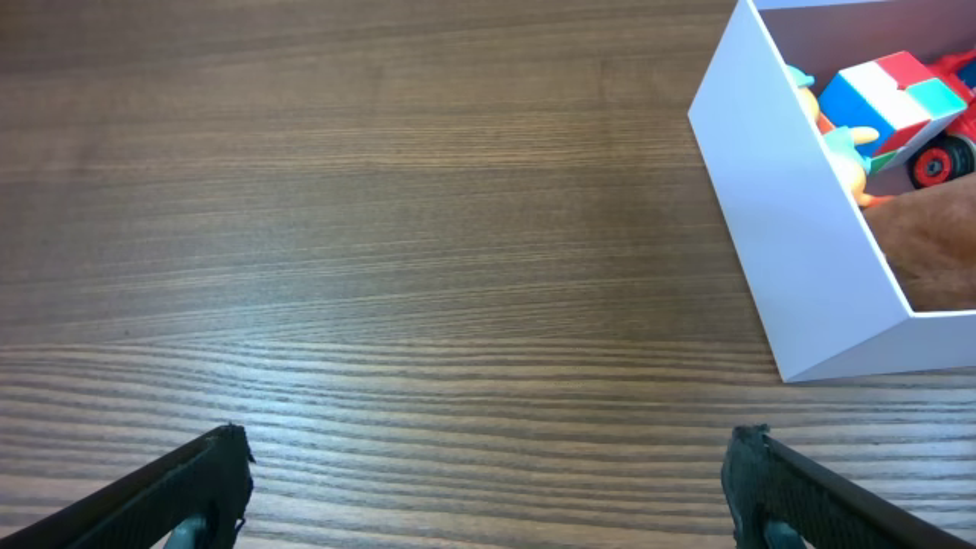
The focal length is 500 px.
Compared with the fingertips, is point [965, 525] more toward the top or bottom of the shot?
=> Bottom.
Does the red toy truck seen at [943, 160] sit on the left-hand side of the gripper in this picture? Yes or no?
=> No.
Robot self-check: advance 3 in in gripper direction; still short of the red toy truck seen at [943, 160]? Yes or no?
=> Yes.
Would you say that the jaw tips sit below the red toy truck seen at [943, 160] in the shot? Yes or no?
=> Yes.
